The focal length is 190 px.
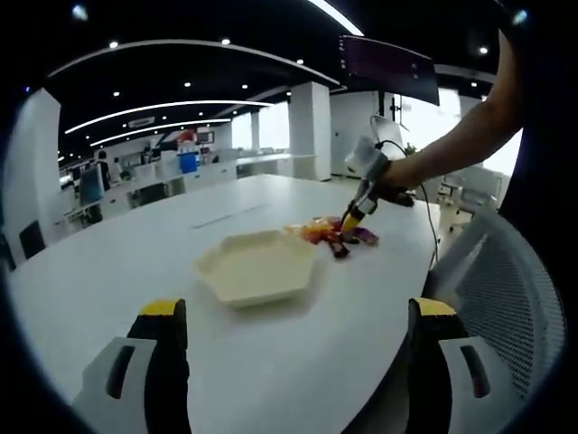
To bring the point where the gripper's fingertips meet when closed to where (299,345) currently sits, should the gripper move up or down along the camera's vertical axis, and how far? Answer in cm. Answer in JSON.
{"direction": "down", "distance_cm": 10.2}

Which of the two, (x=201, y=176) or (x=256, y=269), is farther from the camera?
(x=201, y=176)

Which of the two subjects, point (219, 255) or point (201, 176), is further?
point (201, 176)

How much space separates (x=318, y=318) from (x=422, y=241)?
0.342 metres

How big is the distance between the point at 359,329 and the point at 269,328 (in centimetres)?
11.8

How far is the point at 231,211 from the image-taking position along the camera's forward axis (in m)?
0.660

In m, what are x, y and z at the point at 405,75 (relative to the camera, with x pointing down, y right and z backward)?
(-0.758, 0.576, -0.666)

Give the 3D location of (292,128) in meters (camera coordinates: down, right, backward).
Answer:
(-2.321, -0.102, -4.532)

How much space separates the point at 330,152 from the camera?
5031 mm

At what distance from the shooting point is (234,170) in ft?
8.476

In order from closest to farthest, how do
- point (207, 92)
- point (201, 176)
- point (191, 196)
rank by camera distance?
point (191, 196), point (201, 176), point (207, 92)

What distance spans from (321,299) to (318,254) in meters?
0.128

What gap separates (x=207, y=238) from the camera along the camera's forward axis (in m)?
0.466

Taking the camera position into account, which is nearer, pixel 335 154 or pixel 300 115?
pixel 300 115

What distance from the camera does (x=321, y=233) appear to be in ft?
1.470

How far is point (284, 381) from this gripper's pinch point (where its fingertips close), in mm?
123

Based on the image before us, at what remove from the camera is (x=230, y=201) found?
2.570ft

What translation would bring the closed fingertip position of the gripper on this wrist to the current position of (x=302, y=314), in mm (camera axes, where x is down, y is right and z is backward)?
(82, 11, -119)

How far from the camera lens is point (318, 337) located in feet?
0.670

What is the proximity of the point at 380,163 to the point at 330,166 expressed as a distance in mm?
5058

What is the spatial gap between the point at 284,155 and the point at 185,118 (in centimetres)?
433.2

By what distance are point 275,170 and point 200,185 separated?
1.399m

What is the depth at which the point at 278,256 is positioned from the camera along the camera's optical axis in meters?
0.375

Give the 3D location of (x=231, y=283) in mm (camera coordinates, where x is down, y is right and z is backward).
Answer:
(108, -109, -297)

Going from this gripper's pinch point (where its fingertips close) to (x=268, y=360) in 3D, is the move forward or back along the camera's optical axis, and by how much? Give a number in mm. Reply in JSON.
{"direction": "forward", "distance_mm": 49}

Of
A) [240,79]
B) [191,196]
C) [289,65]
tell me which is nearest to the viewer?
[191,196]

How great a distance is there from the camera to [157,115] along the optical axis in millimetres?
4223
